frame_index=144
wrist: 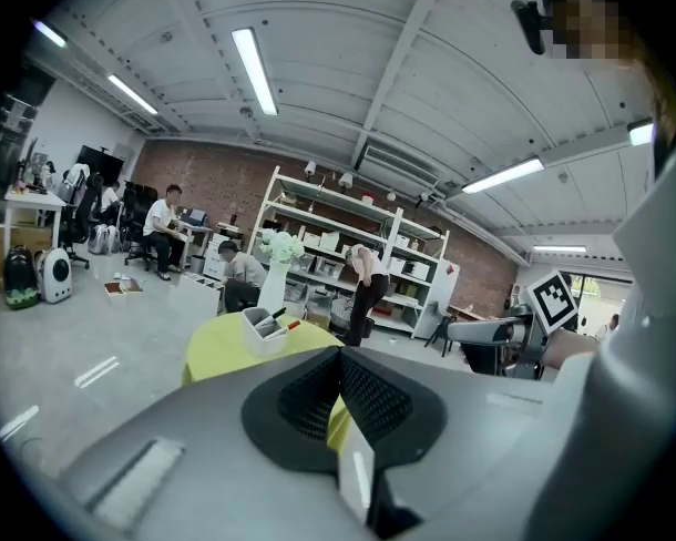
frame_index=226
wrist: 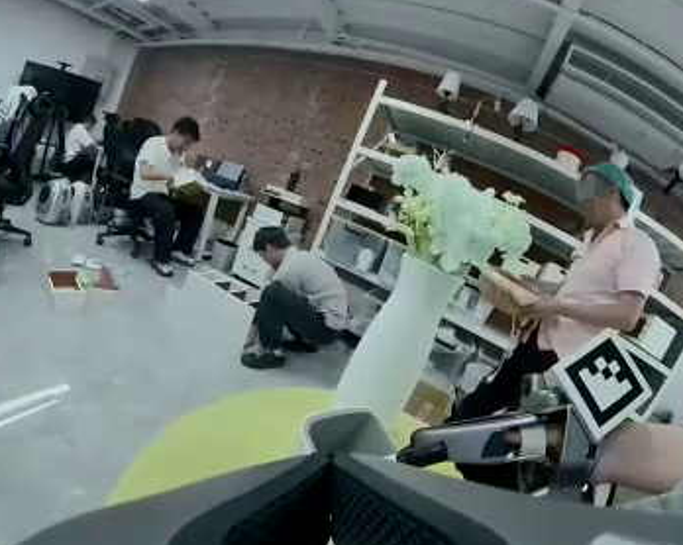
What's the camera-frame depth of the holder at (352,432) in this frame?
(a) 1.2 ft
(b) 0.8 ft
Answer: (b) 0.8 ft
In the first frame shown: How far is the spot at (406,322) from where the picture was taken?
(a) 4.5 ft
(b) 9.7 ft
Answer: (b) 9.7 ft
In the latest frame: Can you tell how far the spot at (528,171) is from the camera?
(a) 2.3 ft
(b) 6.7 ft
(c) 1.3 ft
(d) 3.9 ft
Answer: (b) 6.7 ft
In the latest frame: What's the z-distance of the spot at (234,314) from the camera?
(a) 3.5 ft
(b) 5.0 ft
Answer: (b) 5.0 ft
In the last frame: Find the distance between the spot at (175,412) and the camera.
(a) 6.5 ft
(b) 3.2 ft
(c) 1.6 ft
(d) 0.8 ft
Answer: (b) 3.2 ft
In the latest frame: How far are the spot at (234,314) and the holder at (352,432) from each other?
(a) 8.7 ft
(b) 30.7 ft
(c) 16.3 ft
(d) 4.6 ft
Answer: (d) 4.6 ft
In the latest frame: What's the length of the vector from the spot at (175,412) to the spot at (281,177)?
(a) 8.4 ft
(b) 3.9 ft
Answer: (a) 8.4 ft
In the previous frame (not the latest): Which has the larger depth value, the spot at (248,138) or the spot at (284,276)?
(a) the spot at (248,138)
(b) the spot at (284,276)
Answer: (a) the spot at (248,138)
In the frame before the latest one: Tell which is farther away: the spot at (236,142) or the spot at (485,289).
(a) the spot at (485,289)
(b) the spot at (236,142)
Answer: (a) the spot at (485,289)
